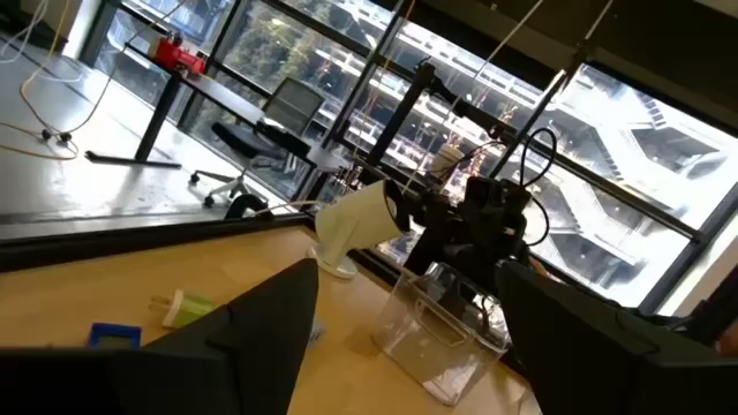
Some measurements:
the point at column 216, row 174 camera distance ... 319.1 cm.
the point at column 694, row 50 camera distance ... 278.1 cm.
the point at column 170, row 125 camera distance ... 377.9 cm.
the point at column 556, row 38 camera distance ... 306.1 cm.
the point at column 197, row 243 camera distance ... 50.9 cm.
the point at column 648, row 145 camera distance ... 301.5 cm.
